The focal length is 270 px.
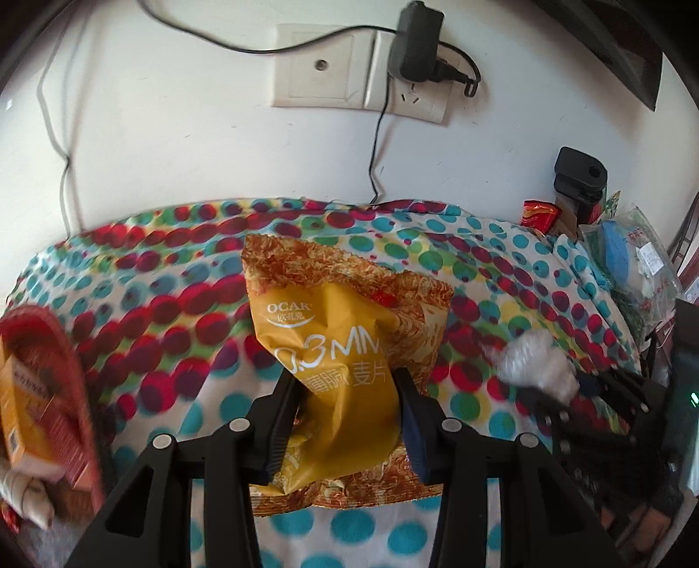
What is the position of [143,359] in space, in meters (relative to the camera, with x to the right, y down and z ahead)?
(-0.149, 0.043, 0.154)

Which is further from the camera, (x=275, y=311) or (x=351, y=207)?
(x=351, y=207)

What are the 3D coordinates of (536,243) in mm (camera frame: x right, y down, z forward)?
(256, -78, 287)

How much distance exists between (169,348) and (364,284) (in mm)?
149

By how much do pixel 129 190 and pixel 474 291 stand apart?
38.2 centimetres

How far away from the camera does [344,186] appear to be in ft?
0.91

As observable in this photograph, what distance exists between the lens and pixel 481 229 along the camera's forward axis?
311 millimetres

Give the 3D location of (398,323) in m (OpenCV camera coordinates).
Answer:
(0.022, 0.009, 0.109)

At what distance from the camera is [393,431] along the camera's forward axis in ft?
0.30

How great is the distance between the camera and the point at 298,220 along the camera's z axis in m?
0.27

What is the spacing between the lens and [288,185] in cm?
26.3

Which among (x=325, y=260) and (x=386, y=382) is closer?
(x=386, y=382)

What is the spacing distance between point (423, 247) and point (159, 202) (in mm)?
293

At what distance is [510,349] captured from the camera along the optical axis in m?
0.17

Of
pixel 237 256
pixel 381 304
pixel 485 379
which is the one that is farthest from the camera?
pixel 237 256

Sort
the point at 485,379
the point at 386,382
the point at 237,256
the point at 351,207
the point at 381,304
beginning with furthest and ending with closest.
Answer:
the point at 351,207 → the point at 237,256 → the point at 485,379 → the point at 381,304 → the point at 386,382

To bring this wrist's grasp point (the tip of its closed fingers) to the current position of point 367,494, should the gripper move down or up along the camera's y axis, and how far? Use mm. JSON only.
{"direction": "down", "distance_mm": 61}

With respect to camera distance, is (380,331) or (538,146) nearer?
(380,331)

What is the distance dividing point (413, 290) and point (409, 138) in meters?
0.20

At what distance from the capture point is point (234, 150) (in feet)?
0.71

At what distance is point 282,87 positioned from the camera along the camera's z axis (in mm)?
173

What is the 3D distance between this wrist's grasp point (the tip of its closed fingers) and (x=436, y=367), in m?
0.09

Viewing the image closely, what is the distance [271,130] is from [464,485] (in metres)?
0.28

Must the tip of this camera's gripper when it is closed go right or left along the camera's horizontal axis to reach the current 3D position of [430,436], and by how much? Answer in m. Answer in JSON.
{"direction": "right", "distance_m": 0.026}

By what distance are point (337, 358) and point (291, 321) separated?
0.078 ft

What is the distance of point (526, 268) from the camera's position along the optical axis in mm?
277

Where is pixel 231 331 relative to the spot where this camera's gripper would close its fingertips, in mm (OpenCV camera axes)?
(-77, -15, 40)
